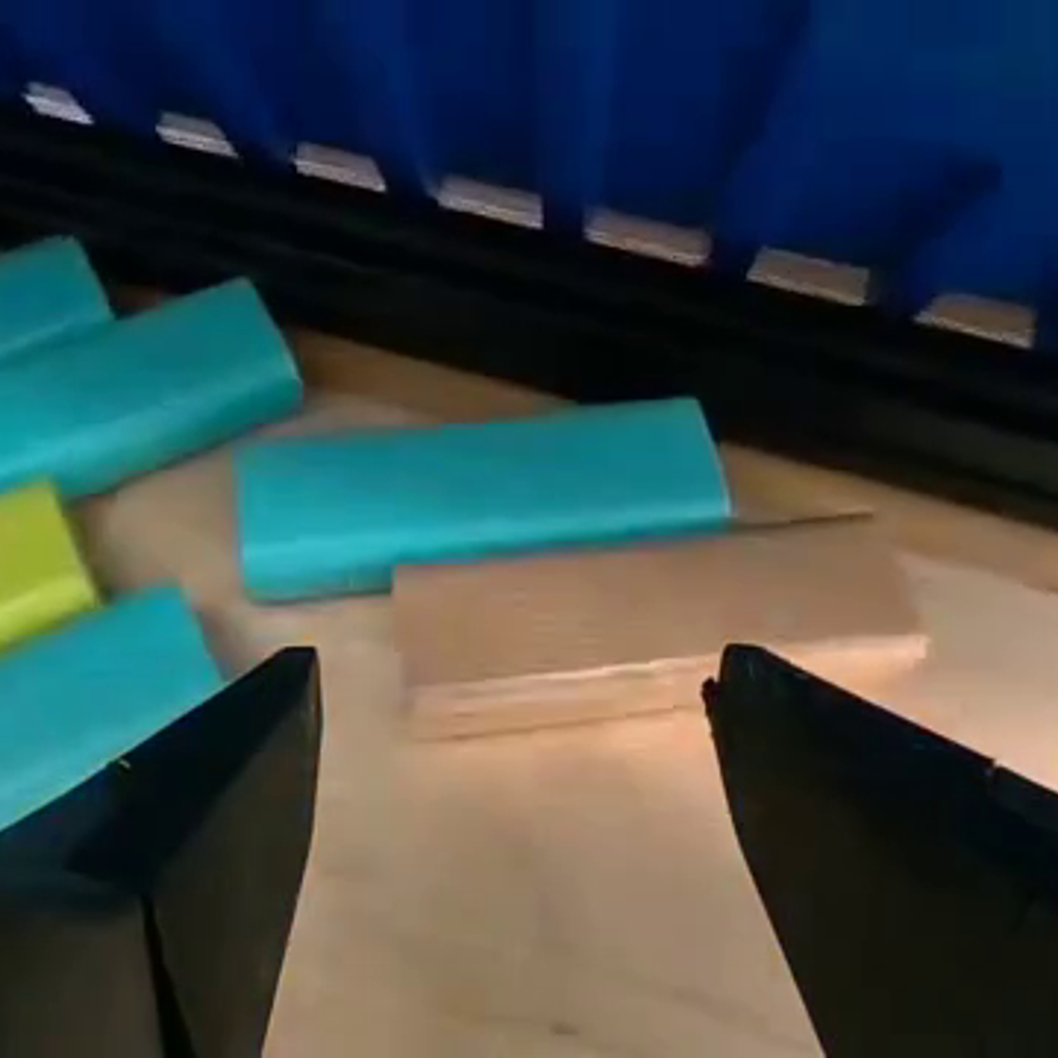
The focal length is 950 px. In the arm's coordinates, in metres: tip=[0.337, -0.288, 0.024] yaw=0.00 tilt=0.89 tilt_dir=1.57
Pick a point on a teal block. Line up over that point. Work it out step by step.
Teal block: at (477, 495)
Going straight down, the gripper lands at: (511, 762)
Gap right in the image ≈ -0.005 m
Gap up in the image ≈ 0.038 m
Image right, in the arm's axes = (cos(yaw), sin(yaw)) = (cos(0.00), sin(0.00)) = (1.000, 0.000)
Image up, in the arm's axes = (-sin(yaw), cos(yaw)) = (0.000, 1.000)
Move = gap right * image right + gap up * image up = -0.005 * (1.000, 0.000) + 0.038 * (0.000, 1.000) = (-0.005, 0.038) m
Target = tip + move = (0.337, -0.288) + (-0.005, 0.038) = (0.332, -0.250) m
Distance to move = sqrt((-0.005)^2 + 0.038^2) = 0.038 m
Lined up before the move (within 0.02 m)? 0.038 >= 0.02, so no
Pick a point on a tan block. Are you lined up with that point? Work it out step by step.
Tan block: at (653, 639)
Going straight down, the gripper lands at: (511, 762)
Gap right in the image ≈ 0.019 m
Gap up in the image ≈ 0.014 m
Image right, in the arm's axes = (cos(yaw), sin(yaw)) = (cos(0.00), sin(0.00)) = (1.000, 0.000)
Image up, in the arm's axes = (-sin(yaw), cos(yaw)) = (0.000, 1.000)
Move = gap right * image right + gap up * image up = 0.019 * (1.000, 0.000) + 0.014 * (0.000, 1.000) = (0.019, 0.014) m
Target = tip + move = (0.337, -0.288) + (0.019, 0.014) = (0.356, -0.274) m
Distance to move = sqrt(0.019^2 + 0.014^2) = 0.024 m
Lined up (within 0.02 m)? 0.024 >= 0.02, so no
